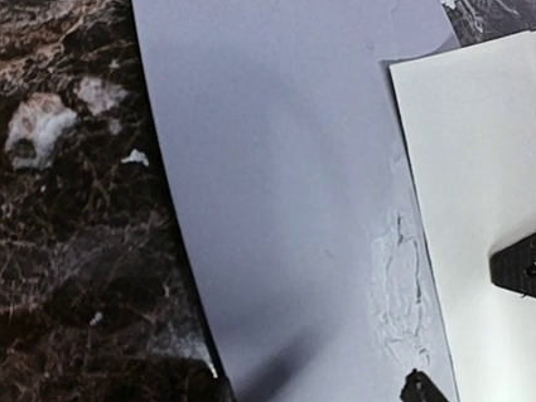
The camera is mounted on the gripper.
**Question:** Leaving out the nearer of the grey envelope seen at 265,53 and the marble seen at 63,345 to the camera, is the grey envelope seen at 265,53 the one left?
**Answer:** yes

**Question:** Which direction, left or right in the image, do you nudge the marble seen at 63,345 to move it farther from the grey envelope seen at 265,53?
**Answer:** left

